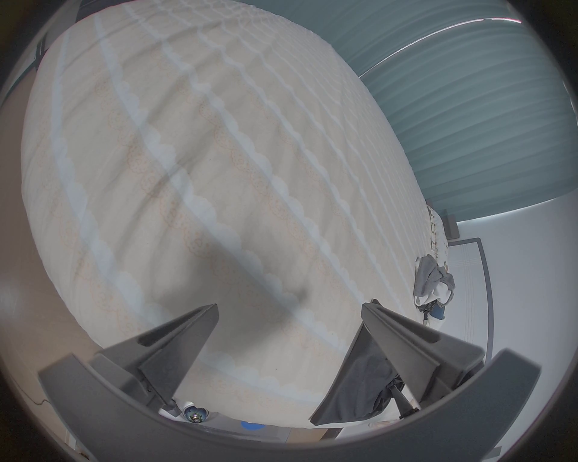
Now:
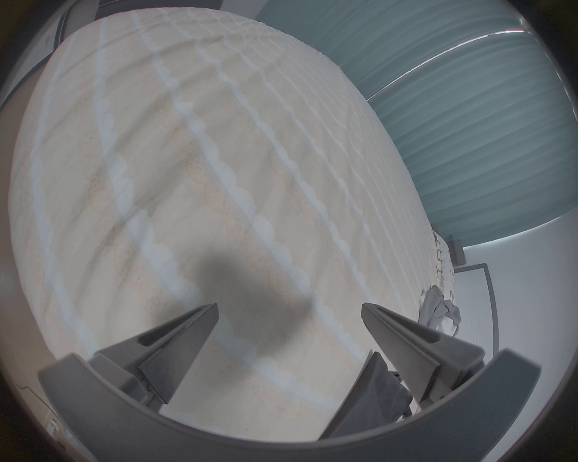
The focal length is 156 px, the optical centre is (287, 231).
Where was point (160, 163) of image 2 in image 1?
[192, 133]
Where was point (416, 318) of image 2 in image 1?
[412, 285]
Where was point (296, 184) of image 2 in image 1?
[302, 152]
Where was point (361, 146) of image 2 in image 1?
[355, 120]
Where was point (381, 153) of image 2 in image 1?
[374, 128]
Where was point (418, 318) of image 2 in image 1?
[414, 284]
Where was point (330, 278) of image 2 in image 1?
[335, 230]
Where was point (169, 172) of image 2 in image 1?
[200, 139]
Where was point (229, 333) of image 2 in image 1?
[259, 269]
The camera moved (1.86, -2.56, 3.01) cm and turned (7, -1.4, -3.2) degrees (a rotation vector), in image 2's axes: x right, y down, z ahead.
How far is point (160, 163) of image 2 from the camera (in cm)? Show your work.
Same point in image 1: (192, 133)
Lens distortion: too large to triangulate
Depth ≈ 9.1 cm
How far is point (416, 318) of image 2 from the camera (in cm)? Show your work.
Same point in image 1: (412, 285)
Lens distortion: too large to triangulate
Depth ≈ 34.8 cm
